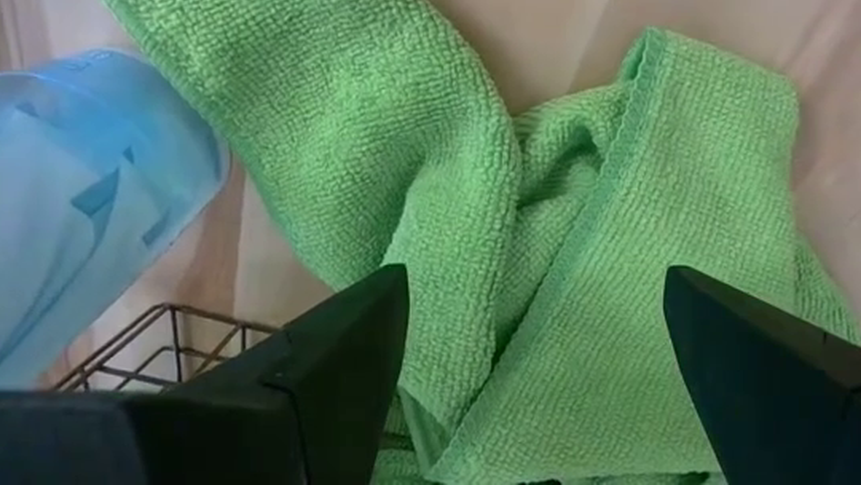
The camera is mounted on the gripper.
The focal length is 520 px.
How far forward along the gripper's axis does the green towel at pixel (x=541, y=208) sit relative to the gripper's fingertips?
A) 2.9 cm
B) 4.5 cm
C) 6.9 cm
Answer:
A
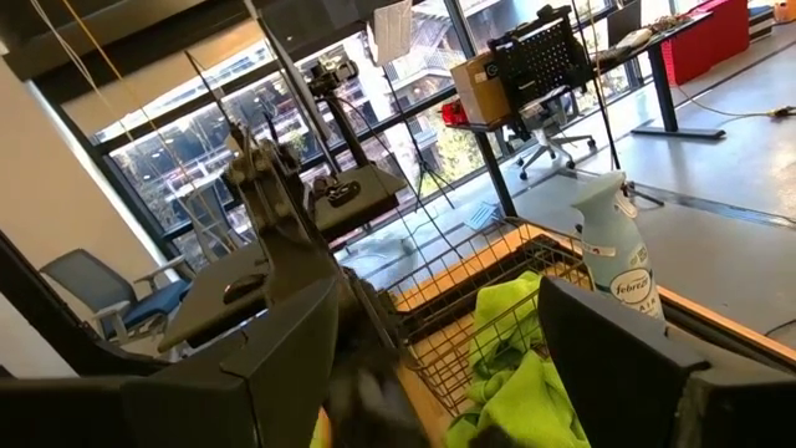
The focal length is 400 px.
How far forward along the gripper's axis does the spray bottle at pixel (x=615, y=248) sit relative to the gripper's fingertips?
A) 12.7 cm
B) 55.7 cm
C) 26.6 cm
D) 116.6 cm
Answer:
C
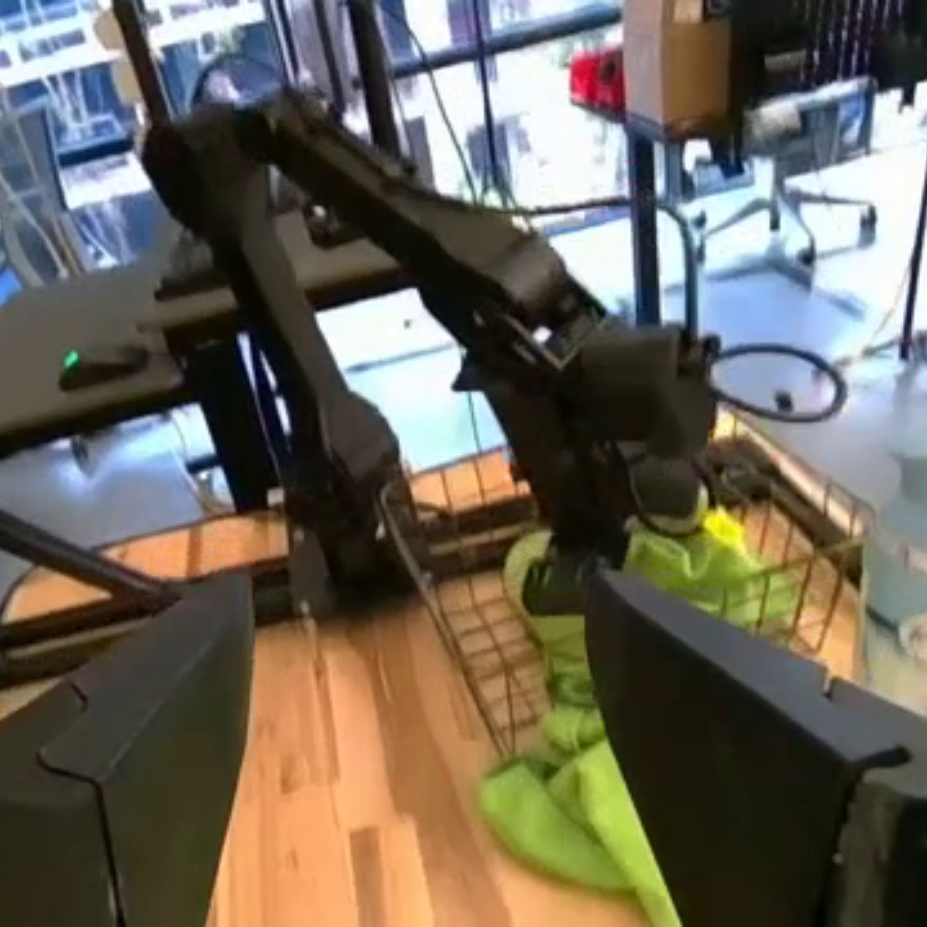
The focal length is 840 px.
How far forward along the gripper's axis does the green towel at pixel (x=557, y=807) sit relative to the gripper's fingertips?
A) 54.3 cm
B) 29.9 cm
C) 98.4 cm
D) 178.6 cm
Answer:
B
